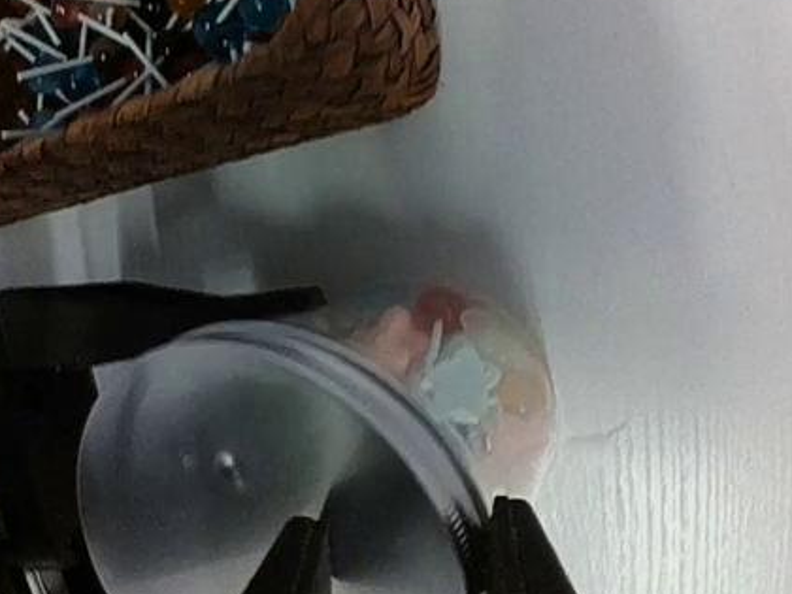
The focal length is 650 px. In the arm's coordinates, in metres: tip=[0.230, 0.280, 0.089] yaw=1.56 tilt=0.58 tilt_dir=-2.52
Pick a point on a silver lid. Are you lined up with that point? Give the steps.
Silver lid: at (246, 498)
Where the gripper would land: (388, 544)
Offset right in the picture: about -0.025 m
Offset up in the picture: about 0.004 m
Picture right, in the arm's axes = (cos(yaw), sin(yaw)) = (cos(1.56), sin(1.56)) = (0.011, 1.000)
Picture up, in the arm's axes = (-sin(yaw), cos(yaw)) = (-1.000, 0.011)
Move = offset right * picture right + offset up * picture up = -0.025 * (0.011, 1.000) + 0.004 * (-1.000, 0.011) = (-0.004, -0.025) m
New position = tip + move = (0.230, 0.280) + (-0.004, -0.025) = (0.226, 0.255) m
Length of the move = sqrt((-0.004)^2 + (-0.025)^2) = 0.025 m
Lined up (within 0.02 m)? 0.025 >= 0.02, so no
